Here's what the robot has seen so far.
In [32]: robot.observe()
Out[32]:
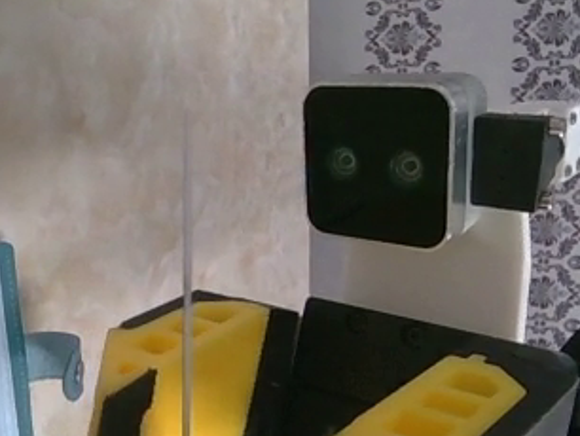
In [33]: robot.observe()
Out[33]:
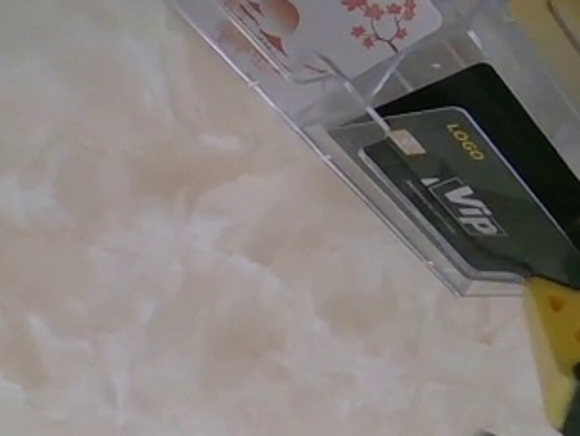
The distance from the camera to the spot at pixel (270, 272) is 24.2 centimetres.
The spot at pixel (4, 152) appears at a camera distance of 19.1 centimetres.
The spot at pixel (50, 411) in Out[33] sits 20.1 centimetres from the camera.
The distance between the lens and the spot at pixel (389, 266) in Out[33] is 27.1 centimetres.
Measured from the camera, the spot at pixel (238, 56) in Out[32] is 53.1 centimetres away.
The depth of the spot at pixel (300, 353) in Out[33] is 25.0 centimetres.
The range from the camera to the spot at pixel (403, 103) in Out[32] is 19.1 centimetres.
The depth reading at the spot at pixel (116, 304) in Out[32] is 38.0 centimetres.
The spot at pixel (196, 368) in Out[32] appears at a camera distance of 16.5 centimetres.
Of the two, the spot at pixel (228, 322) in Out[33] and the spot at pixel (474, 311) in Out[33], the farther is the spot at pixel (474, 311) in Out[33].
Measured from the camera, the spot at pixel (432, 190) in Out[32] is 19.2 centimetres away.
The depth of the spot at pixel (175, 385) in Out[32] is 15.7 centimetres.
